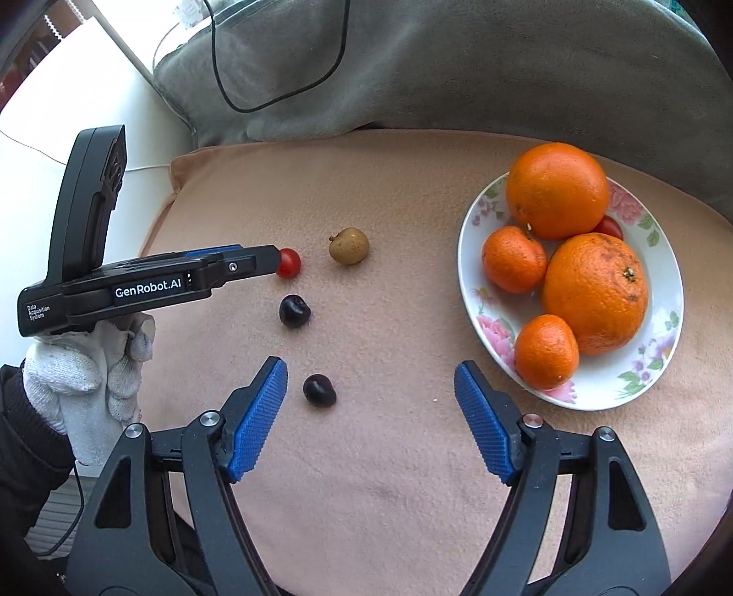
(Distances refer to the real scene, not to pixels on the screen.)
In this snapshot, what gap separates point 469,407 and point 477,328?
5.9 cm

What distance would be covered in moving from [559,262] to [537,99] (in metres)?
0.139

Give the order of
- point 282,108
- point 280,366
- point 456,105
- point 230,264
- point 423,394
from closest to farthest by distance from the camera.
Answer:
point 280,366, point 230,264, point 423,394, point 456,105, point 282,108

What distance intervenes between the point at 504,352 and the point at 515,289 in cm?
3.5

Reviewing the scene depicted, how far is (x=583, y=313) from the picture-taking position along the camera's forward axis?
0.110m

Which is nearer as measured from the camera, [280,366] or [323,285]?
[280,366]

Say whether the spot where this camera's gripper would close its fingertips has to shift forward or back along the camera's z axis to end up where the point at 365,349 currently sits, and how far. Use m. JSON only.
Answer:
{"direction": "forward", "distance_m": 0.060}

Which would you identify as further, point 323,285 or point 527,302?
point 323,285

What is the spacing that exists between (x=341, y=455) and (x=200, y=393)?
0.476ft

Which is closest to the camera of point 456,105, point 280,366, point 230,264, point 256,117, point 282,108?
point 280,366

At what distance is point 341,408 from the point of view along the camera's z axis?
0.577 ft

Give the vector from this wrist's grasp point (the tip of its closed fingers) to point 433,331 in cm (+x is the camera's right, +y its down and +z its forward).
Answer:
(4.1, -0.9, 5.1)

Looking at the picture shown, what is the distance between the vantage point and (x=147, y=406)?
225 millimetres

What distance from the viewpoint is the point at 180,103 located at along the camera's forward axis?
10.97 inches

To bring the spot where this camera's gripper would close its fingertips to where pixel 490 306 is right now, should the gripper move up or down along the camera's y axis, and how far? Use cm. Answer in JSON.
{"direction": "up", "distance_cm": 2.6}

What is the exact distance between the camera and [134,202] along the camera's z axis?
30.4cm

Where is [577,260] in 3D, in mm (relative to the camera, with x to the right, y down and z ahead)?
(109, -15, 116)

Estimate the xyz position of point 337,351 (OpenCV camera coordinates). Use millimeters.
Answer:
(-22, 44, 195)

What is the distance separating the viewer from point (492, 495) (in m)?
0.124

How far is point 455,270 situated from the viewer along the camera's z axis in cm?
19.3

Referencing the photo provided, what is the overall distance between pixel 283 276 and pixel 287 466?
5.85 inches

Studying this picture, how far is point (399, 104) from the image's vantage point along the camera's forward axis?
0.664 feet

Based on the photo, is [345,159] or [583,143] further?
[345,159]

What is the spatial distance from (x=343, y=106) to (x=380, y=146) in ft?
0.186

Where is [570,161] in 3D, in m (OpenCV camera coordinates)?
(0.112, -0.071, 0.115)

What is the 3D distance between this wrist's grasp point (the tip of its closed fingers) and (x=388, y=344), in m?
0.058

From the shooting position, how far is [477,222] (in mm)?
173
